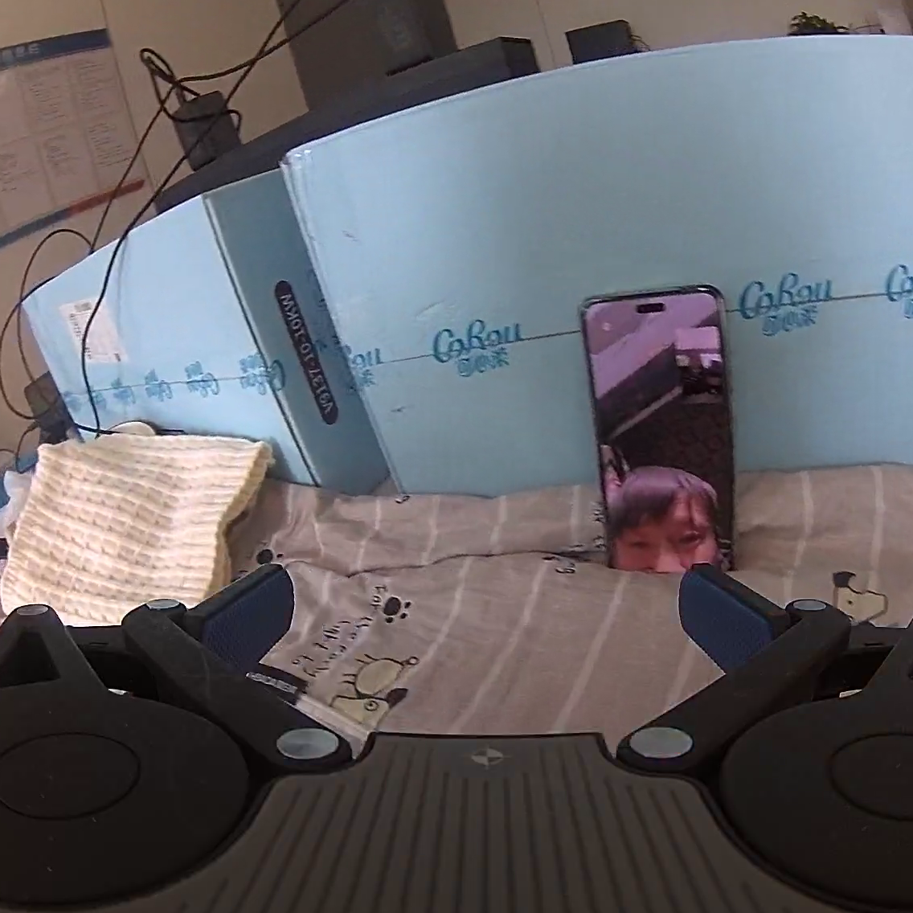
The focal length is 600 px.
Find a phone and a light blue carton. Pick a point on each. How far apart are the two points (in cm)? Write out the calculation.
Phone: pixel (656, 350), depth ≈ 29.6 cm
Light blue carton: pixel (870, 197), depth ≈ 24.4 cm
Gap across the image ≈ 13.5 cm
Depth gap = 29.6 − 24.4 = 5.2 cm
Total distance = √(gap across the image² + depth gap²) = √(13.5² + 5.2²) = 14.5 cm
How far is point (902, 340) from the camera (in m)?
0.274
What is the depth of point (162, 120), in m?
2.066
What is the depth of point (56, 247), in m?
1.699
